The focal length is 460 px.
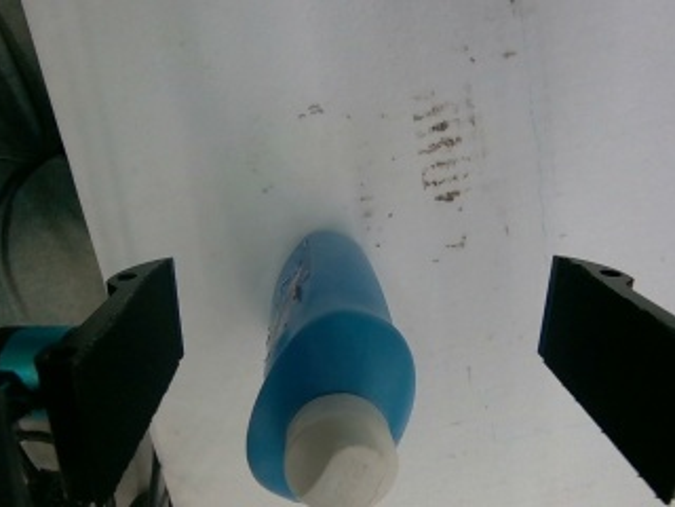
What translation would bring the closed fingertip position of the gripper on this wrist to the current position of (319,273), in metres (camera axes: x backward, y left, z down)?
(-0.107, 0.011, 0.003)

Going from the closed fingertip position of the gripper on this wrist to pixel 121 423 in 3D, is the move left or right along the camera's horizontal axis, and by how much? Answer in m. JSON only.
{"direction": "left", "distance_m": 0.039}

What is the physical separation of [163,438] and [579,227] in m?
0.335

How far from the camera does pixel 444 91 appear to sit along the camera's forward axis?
297 millimetres

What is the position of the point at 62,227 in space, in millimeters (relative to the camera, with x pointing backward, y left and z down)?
(-405, 252, -24)

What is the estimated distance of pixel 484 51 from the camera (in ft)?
0.964

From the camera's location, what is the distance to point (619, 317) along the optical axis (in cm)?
8.4

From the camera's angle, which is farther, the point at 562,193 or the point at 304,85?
the point at 562,193

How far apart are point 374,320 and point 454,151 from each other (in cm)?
18.2

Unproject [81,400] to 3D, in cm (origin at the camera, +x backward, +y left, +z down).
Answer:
(-6.5, 3.8, 2.2)

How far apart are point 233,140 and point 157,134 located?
5.0 centimetres

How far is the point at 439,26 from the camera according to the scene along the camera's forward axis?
11.36 inches

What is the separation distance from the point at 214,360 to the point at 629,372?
28.7cm

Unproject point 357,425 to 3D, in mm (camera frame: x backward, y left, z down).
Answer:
(-109, -5, 41)

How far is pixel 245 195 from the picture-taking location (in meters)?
0.303

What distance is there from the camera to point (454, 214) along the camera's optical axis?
315 millimetres

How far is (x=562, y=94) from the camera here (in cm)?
30.2

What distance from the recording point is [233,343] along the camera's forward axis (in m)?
0.325

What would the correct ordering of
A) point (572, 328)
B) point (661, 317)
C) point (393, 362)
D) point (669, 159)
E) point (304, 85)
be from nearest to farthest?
point (661, 317), point (572, 328), point (393, 362), point (304, 85), point (669, 159)

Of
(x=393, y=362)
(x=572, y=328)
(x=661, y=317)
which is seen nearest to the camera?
(x=661, y=317)

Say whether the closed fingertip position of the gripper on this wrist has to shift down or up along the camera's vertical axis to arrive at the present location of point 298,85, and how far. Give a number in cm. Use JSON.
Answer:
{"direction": "up", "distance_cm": 11.3}

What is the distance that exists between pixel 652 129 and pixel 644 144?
1.0cm

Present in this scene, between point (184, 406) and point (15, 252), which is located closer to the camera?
point (184, 406)

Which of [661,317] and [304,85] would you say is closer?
[661,317]

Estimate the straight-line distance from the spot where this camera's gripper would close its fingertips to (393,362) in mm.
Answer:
56

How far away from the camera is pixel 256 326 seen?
32.3cm

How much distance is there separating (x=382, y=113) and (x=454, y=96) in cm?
4.7
